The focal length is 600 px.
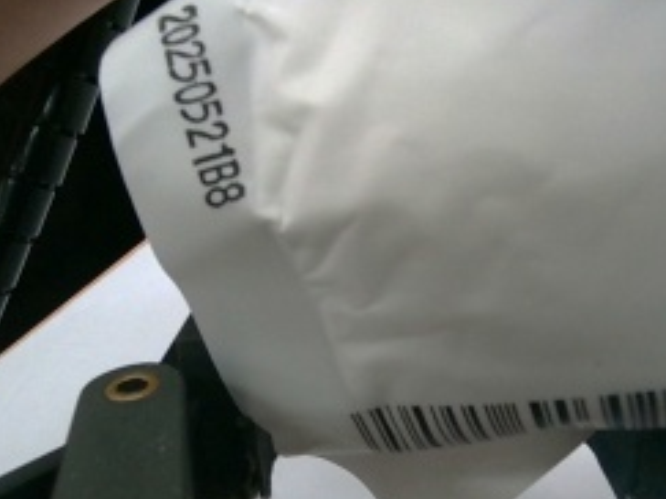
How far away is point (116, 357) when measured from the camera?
338 millimetres

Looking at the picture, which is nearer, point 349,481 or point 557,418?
point 557,418

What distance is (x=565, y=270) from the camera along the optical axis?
2.28 inches

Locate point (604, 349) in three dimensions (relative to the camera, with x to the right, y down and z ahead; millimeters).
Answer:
(28, 10, 60)

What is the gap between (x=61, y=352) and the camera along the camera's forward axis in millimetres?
364

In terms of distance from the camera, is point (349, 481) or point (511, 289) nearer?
point (511, 289)

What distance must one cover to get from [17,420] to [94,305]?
0.097 m

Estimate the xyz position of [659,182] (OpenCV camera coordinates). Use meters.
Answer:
(0.030, -0.006, 0.053)

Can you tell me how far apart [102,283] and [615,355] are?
413 millimetres

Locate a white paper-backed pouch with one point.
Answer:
(530, 165)

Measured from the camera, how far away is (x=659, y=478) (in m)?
0.071

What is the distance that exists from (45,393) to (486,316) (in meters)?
0.330

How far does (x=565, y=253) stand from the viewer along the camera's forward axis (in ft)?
0.189

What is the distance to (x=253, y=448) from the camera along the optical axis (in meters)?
0.081

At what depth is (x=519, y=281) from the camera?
0.059 m

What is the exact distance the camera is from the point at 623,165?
5.4 cm

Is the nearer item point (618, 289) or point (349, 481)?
point (618, 289)
